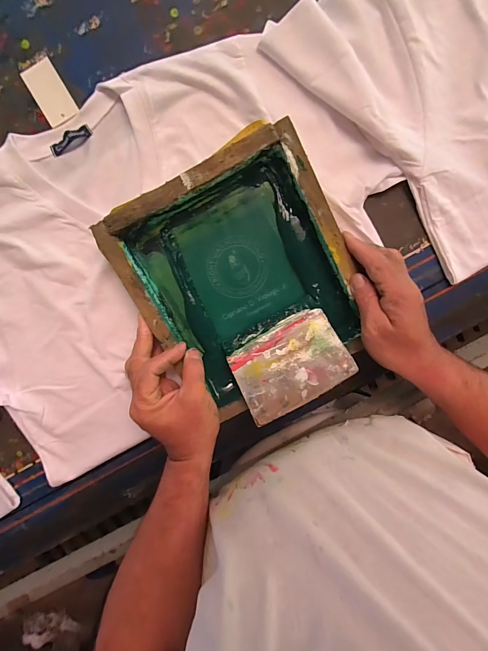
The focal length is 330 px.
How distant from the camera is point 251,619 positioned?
0.226 meters

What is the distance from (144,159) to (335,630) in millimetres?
459

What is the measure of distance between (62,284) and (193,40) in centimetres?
32.3

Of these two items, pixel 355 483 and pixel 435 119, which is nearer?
pixel 355 483

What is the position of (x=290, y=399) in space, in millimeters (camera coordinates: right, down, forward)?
(51, 81, 356)

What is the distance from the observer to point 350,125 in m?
0.377

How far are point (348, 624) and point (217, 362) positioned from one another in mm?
274

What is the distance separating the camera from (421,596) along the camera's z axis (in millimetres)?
194

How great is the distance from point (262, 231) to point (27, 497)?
0.479 meters

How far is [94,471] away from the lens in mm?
449

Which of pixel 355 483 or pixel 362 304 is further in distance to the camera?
pixel 362 304

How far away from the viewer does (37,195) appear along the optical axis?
0.389 metres

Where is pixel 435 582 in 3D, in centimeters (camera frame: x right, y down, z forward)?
(11.6, 15.6, 19.8)

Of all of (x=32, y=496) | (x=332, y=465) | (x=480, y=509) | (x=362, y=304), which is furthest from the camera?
(x=32, y=496)

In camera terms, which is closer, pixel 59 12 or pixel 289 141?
pixel 289 141

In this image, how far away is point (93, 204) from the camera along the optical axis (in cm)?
39.4

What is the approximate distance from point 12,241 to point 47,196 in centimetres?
6.9

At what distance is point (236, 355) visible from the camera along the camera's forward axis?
1.295 feet

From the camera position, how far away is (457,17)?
35.9 centimetres

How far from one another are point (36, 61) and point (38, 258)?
0.734ft

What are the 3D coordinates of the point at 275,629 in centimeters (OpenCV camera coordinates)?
(2.1, 19.9, 21.4)

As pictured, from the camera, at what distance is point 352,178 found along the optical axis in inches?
14.98

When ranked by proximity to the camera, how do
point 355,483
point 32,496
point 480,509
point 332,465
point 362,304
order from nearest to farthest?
point 480,509, point 355,483, point 332,465, point 362,304, point 32,496
